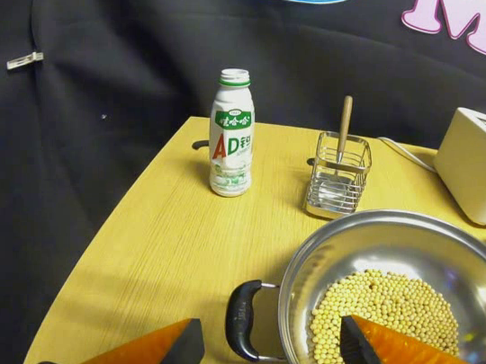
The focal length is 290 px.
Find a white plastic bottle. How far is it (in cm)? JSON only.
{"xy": [233, 112], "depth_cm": 35.4}
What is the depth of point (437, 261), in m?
0.307
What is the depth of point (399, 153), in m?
0.626
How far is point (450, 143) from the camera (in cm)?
51.3
